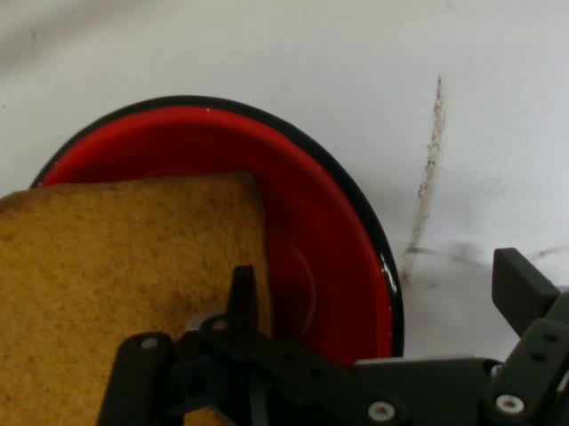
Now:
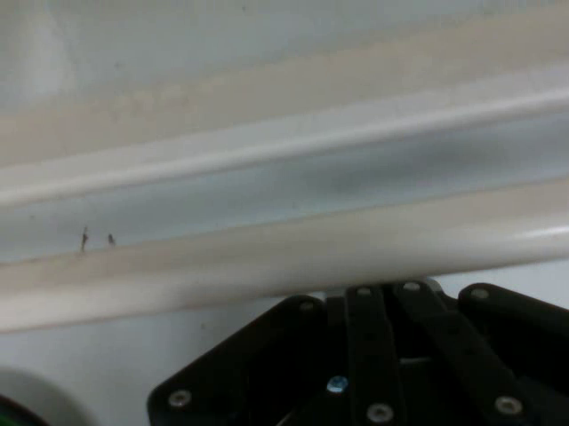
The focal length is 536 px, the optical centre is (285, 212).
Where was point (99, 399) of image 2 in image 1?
out of view
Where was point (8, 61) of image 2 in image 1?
out of view
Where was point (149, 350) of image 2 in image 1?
out of view
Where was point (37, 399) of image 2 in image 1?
out of view
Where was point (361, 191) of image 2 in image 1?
out of view
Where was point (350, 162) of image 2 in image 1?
out of view
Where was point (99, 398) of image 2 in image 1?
out of view
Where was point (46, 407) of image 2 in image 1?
out of view
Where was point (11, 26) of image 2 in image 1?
out of view
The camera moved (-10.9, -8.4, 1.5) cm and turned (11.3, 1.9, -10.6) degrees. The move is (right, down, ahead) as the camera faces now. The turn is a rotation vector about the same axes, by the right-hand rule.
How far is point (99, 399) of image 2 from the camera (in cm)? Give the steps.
In image 1: out of view, so can't triangulate
Estimated depth ≈ 28.2 cm
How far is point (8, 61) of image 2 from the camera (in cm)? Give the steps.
In image 1: out of view, so can't triangulate
Estimated depth ≈ 34.2 cm
